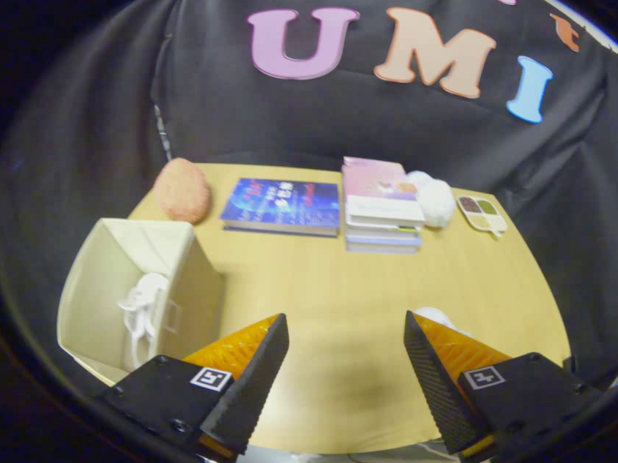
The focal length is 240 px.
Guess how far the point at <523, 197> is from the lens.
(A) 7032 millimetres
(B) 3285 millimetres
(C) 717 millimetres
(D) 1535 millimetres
(C) 717 millimetres
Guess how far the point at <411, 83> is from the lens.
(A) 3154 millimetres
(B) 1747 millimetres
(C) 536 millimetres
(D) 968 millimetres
(C) 536 millimetres
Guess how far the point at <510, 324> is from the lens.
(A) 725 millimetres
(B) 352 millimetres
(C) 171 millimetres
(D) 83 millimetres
(B) 352 millimetres
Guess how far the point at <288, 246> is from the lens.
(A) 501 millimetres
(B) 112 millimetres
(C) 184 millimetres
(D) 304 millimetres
(A) 501 millimetres
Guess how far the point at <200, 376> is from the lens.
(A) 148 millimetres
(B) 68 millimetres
(B) 68 millimetres
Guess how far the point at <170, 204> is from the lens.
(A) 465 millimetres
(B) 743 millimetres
(A) 465 millimetres
